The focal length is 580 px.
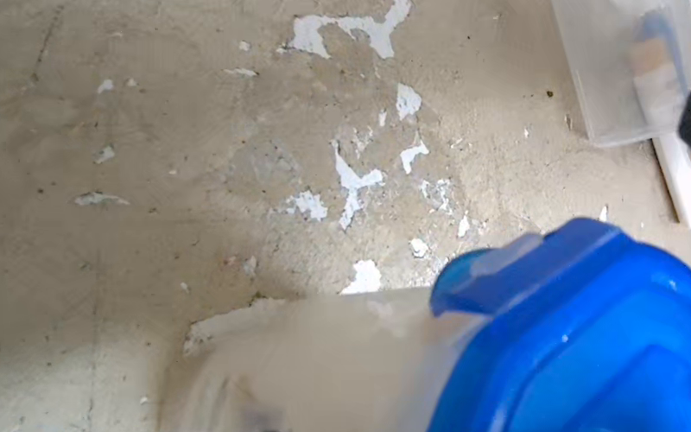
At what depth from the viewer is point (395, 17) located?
0.257m

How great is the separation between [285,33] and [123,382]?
0.121 m

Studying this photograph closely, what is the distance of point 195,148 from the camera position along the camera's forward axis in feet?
0.694

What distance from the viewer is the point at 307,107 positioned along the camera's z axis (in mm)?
233

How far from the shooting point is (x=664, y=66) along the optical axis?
25.5 centimetres

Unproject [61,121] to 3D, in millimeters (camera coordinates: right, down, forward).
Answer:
(-79, -27, 195)

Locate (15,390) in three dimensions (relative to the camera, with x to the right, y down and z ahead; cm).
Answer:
(-8.1, 4.0, 18.6)

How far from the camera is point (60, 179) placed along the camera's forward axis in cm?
19.4

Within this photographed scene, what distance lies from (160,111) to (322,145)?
0.185 feet

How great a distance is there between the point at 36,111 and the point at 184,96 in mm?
39

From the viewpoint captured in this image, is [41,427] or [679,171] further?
[679,171]

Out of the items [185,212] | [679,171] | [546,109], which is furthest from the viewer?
[679,171]

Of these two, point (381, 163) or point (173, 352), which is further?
point (381, 163)

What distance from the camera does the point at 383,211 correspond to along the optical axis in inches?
9.57

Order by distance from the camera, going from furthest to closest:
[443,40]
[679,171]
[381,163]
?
[679,171] → [443,40] → [381,163]

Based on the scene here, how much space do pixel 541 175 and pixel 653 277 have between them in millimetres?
206

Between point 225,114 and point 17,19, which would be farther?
point 225,114

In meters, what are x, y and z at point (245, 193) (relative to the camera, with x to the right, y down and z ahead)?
(-0.032, -0.008, 0.218)

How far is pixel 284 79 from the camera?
22.9cm

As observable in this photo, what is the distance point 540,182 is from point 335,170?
118 mm

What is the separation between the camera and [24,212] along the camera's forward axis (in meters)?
0.190

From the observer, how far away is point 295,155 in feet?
0.748

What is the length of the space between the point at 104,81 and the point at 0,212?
0.044 meters
